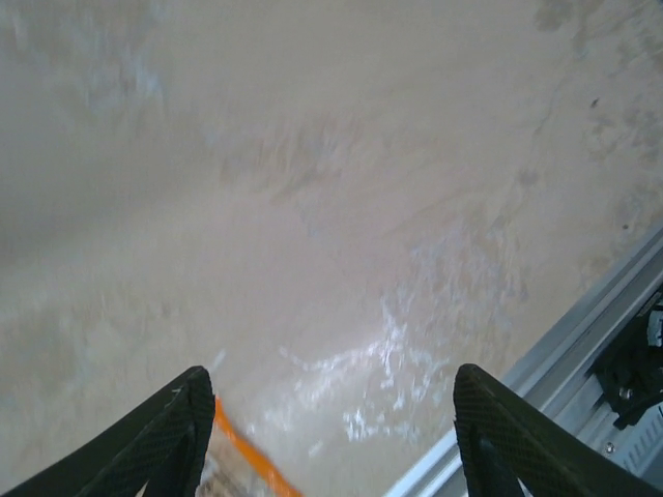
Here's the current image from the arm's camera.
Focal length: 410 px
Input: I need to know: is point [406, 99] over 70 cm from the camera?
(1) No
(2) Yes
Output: 1
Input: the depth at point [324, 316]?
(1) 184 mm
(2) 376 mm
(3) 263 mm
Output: 3
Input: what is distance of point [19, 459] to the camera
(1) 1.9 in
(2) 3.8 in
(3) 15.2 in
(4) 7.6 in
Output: 4
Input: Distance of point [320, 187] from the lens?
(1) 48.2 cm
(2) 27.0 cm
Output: 2
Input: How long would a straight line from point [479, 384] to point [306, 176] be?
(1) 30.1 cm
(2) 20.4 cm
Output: 2
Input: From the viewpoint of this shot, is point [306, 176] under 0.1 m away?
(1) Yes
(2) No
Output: 2
